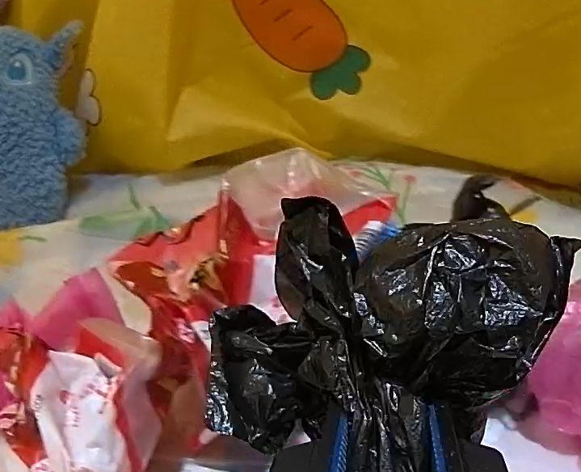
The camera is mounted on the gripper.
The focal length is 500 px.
lens-to-pixel (508, 323) distance: 3.8 inches
pixel (285, 385) camera range: 4.8 inches
estimated depth of pixel (504, 264): 4.1 inches
real distance pixel (414, 444) to pixel (285, 385): 1.5 inches
pixel (162, 395) depth value: 7.1 inches
measured depth of pixel (209, 158): 18.8 inches
Euclidean pixel (508, 323)–pixel (162, 395): 5.3 inches
